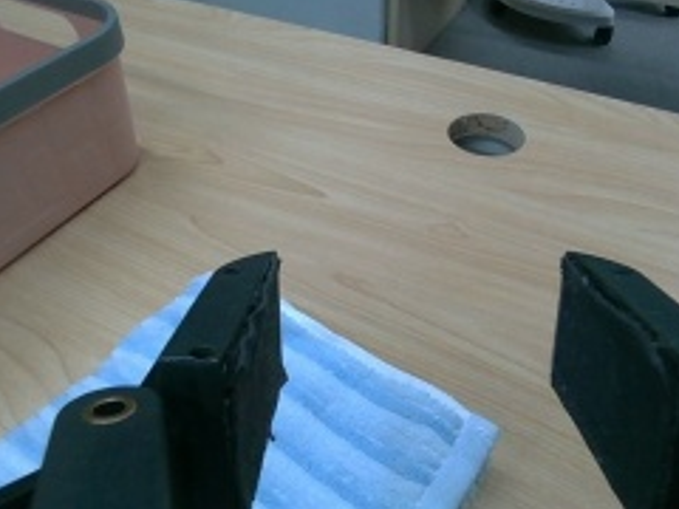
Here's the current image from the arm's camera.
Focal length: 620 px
Q: Give the depth of the spot at (258, 176) relative to the camera.
A: 36.6 cm
Q: From where this photo was taken, how far away is the spot at (657, 436)?
A: 7.0 cm
Q: What depth does the camera see the spot at (408, 219) at?
A: 33.5 cm
Q: Depth comparison between the spot at (485, 301) and the spot at (137, 7): which is farther?
A: the spot at (137, 7)
Q: Please verify whether the lens is less than 85 cm from the spot at (323, 176). True or false?
A: true
Q: I need the actual distance from the spot at (323, 176) to the spot at (343, 69), not the on-screen one.
A: 13.3 cm
Q: How far is the spot at (343, 69) from me, looking through this camera?
A: 45.9 cm
